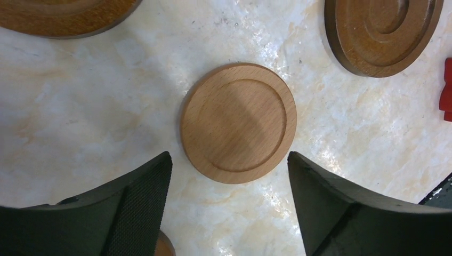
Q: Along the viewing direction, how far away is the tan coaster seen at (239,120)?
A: 16.5 centimeters.
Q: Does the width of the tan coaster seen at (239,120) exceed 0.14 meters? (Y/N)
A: N.
